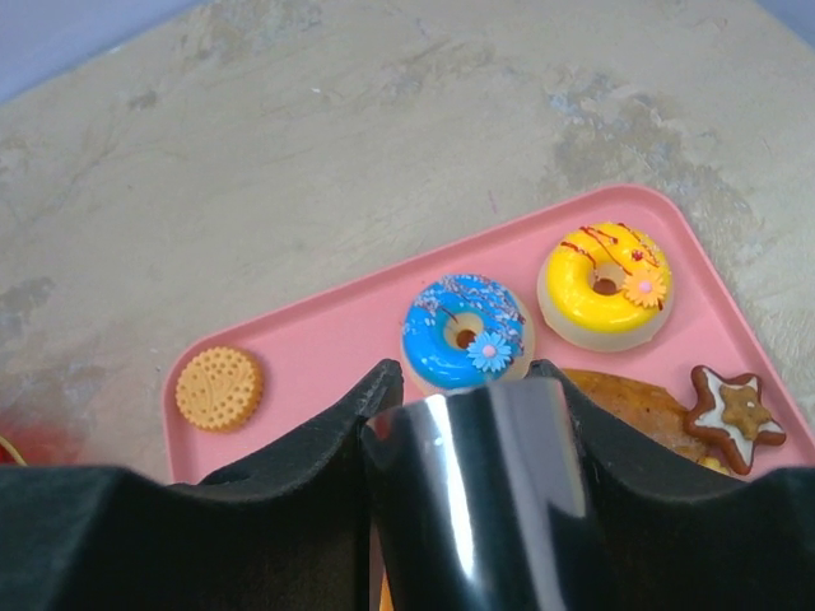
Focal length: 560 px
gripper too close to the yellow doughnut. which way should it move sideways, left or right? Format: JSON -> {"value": "left"}
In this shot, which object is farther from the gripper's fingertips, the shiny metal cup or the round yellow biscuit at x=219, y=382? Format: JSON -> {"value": "round yellow biscuit"}
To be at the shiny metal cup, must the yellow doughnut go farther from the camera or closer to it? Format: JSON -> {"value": "closer"}
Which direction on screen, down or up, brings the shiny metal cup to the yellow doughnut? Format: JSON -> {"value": "up"}
